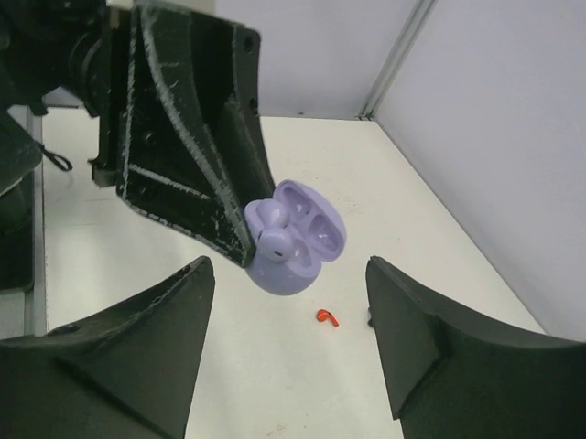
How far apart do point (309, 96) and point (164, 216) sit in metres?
0.739

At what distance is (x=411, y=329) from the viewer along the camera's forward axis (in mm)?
96

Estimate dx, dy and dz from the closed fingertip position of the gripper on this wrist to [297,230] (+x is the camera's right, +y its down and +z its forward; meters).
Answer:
(0.003, -0.014, 0.022)

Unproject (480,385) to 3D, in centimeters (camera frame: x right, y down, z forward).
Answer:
(3.2, 2.9, 6.1)

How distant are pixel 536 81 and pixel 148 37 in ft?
2.206

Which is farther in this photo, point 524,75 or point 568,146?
point 524,75

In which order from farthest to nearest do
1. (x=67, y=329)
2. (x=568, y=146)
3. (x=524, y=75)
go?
(x=524, y=75) → (x=568, y=146) → (x=67, y=329)

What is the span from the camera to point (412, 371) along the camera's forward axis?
96mm

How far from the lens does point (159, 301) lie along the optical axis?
94 mm

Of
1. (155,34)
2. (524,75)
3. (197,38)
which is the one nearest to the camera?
(155,34)

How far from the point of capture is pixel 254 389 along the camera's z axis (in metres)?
0.390

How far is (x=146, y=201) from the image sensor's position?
19.1cm

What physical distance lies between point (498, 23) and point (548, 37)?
9.8 cm

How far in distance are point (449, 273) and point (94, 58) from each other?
595mm

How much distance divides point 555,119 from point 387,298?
2.105 feet

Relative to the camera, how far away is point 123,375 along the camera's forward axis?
7.1 centimetres

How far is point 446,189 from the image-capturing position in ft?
2.549

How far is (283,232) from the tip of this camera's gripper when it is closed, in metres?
0.017

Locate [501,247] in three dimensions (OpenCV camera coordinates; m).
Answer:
(0.400, 0.049, 0.683)

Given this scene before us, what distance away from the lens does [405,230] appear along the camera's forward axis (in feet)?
2.149

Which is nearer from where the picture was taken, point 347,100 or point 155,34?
point 155,34

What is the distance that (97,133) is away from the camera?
1.828 ft

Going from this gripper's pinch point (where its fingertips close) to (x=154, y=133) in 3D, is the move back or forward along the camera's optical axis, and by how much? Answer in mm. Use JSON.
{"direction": "forward", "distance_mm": 30}

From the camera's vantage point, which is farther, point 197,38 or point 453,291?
point 453,291

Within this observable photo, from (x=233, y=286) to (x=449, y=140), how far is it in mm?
566

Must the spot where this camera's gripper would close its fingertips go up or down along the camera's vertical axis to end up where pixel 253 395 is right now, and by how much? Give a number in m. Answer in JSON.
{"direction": "down", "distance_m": 0.171}

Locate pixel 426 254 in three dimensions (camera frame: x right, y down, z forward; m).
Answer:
(0.234, 0.058, 0.632)
